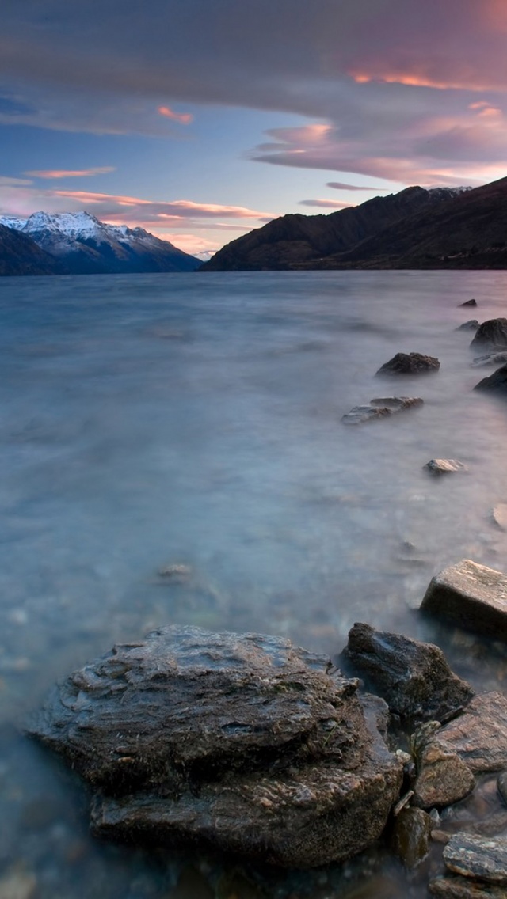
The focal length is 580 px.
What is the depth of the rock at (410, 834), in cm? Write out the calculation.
Endpoints: (413, 807), (409, 869)
True size ≈ 30.1 cm
Apparent size = sqrt((413 - 409)^2 + (869 - 807)^2) = 62 px
Depth = focal length * true size / apparent size = 580 * 30.1 / 62 = 281.6 cm
